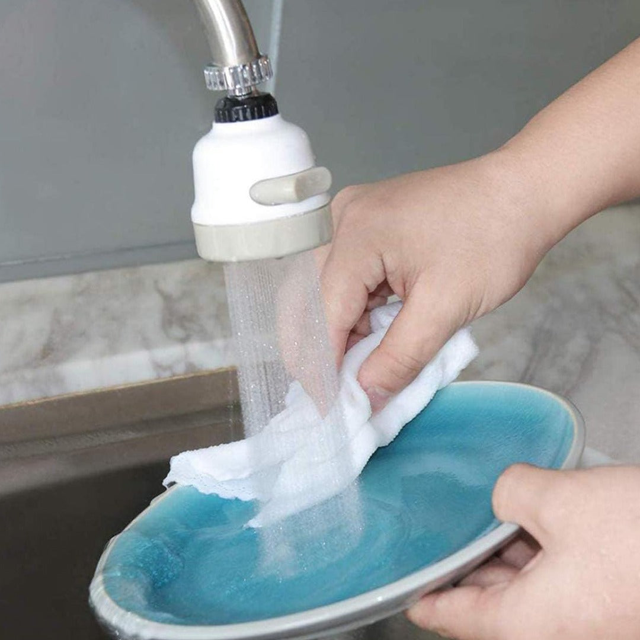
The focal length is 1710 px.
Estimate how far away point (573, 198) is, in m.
0.836
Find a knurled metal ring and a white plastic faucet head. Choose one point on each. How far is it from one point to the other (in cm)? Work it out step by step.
Knurled metal ring: at (238, 76), depth ~ 65.6 cm
White plastic faucet head: at (258, 186), depth ~ 65.6 cm
Difference across the image ~ 4.3 cm
Depth difference = 65.6 - 65.6 = 0.0 cm
Distance = sqrt(difference across the image**2 + depth difference**2) = sqrt(4.3**2 + 0.0**2) = 4.3 cm
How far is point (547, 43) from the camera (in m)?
1.062
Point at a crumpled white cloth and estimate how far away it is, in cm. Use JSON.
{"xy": [314, 440], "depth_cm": 79.7}
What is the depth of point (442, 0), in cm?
100.7
